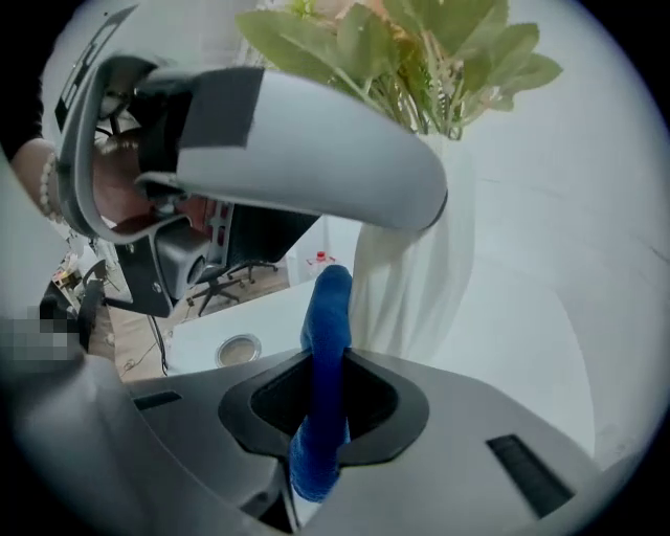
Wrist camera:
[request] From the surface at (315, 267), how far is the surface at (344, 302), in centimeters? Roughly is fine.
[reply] 121 cm
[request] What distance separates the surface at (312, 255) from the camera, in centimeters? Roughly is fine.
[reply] 146 cm
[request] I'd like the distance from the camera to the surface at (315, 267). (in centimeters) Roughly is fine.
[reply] 131 cm
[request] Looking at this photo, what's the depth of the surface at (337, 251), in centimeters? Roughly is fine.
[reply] 140 cm
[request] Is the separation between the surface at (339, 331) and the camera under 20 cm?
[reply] yep
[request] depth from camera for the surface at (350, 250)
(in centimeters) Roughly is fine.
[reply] 126 cm
